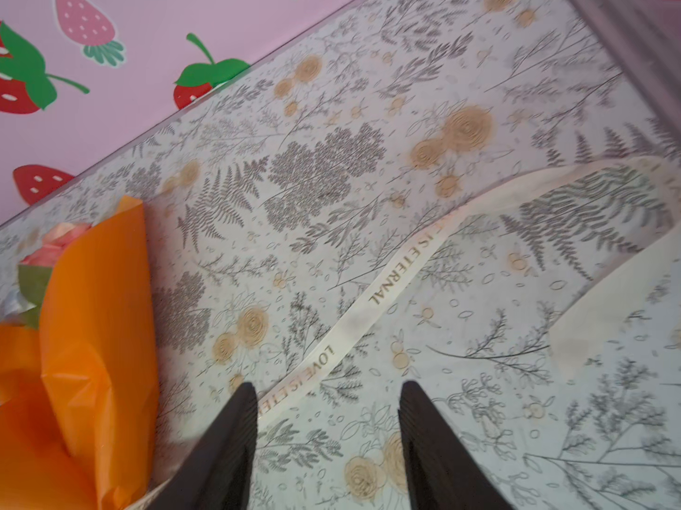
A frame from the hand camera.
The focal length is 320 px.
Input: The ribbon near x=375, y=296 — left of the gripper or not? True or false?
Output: false
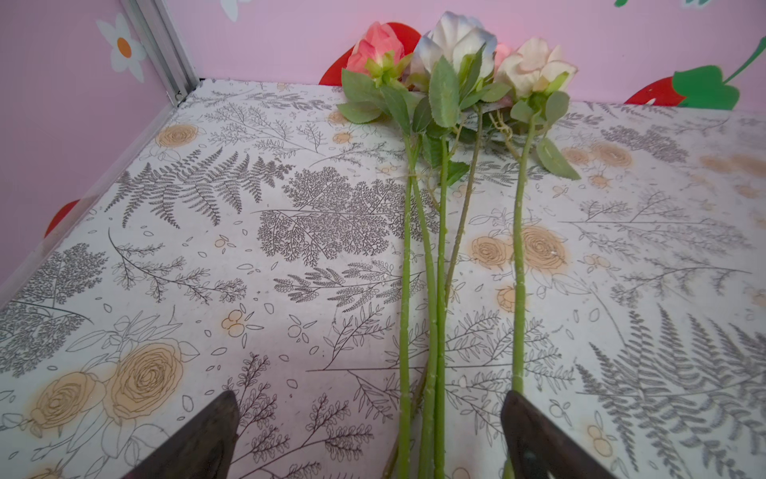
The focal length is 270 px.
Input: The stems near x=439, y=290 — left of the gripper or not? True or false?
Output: false
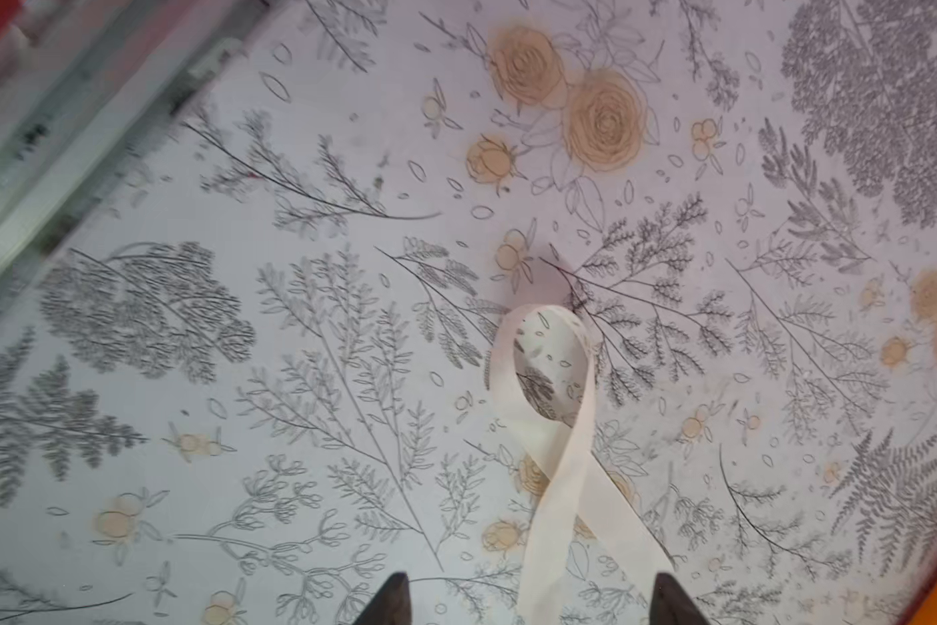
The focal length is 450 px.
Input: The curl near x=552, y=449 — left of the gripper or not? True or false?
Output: false
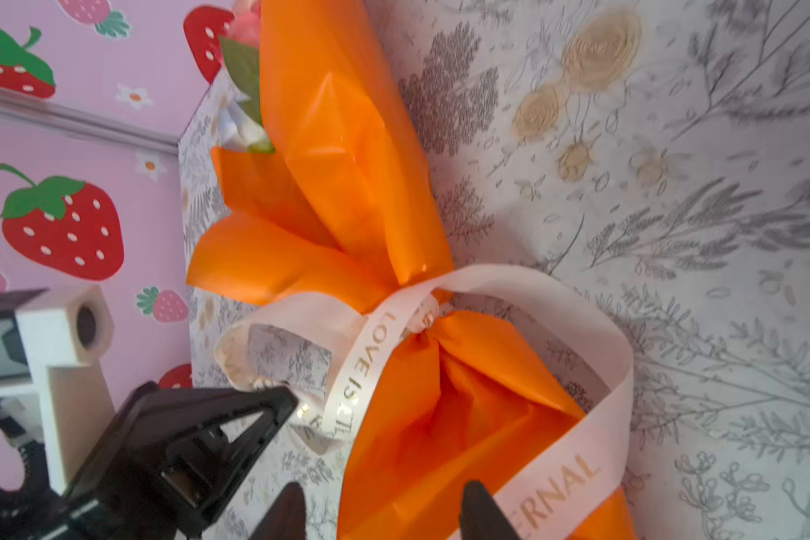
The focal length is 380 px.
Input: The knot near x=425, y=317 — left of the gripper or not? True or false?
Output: false
